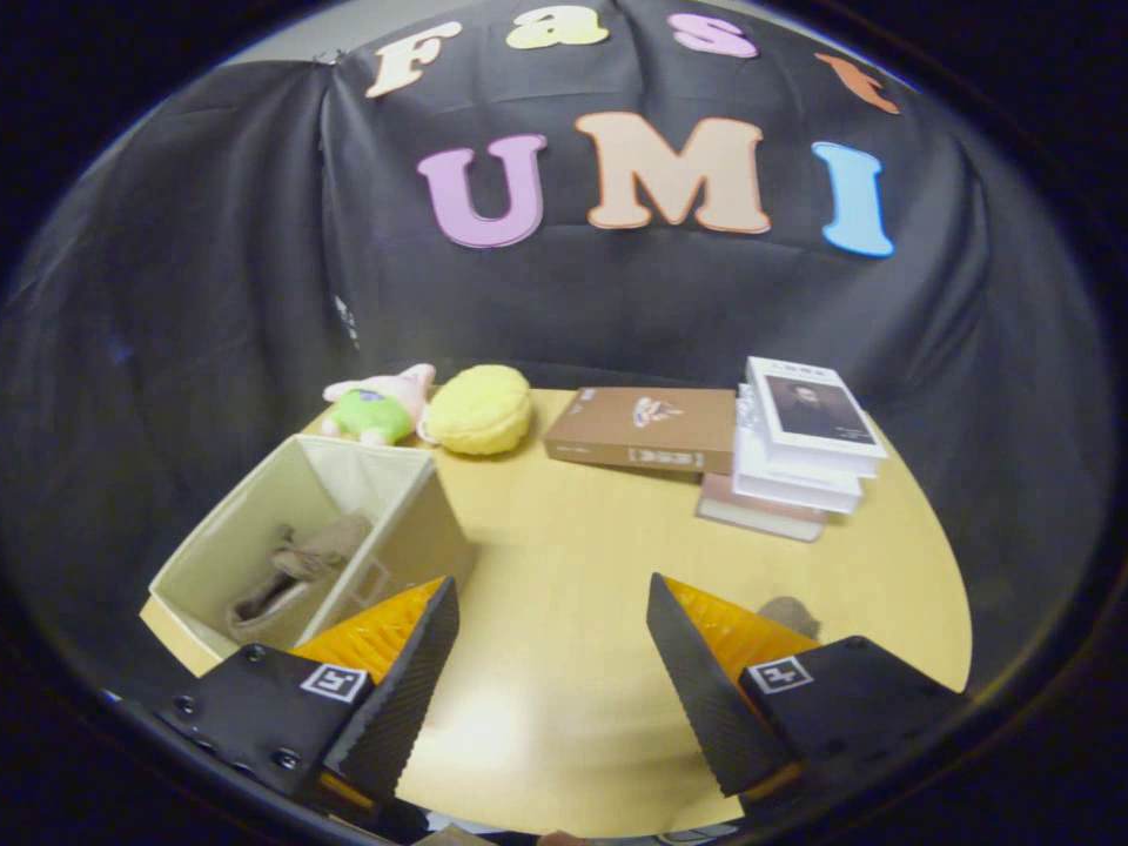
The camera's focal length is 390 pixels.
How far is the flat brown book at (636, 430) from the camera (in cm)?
54.0
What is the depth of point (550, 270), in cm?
74.1
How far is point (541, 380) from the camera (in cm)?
90.5
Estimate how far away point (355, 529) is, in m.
0.37
